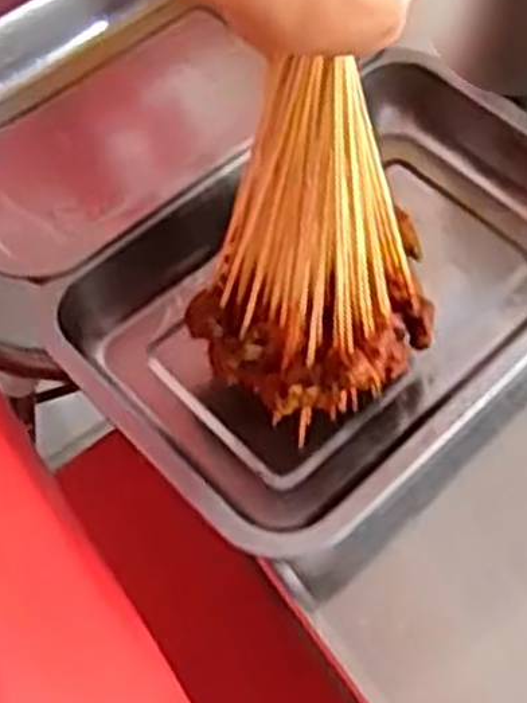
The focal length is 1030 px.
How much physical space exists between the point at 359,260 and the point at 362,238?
11 mm

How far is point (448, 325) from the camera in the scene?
2.058 ft

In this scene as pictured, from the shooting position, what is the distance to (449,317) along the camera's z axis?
63.1 centimetres

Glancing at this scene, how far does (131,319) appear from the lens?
61.1cm

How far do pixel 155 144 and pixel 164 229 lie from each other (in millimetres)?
393

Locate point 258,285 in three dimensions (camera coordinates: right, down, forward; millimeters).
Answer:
(-2, -33, 511)

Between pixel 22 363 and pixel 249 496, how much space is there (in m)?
0.29

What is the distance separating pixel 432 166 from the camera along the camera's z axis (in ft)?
2.19

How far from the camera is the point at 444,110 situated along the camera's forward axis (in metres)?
0.67

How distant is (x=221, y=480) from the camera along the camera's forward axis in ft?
1.85

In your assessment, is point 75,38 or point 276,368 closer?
point 276,368

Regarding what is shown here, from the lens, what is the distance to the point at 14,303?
3.108 ft

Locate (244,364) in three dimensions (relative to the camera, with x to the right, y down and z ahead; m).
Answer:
(-0.010, 0.006, 0.524)

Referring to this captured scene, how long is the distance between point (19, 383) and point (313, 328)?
1.193 ft

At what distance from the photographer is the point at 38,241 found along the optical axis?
0.76 m

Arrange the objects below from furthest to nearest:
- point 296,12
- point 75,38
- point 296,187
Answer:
1. point 75,38
2. point 296,187
3. point 296,12

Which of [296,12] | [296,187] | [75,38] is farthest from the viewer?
[75,38]

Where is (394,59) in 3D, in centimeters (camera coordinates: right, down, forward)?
(8.5, -19.0, 66.1)

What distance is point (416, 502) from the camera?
595mm

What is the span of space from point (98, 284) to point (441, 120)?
0.25 metres

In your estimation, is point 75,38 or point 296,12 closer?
point 296,12

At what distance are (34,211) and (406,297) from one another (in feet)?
1.10
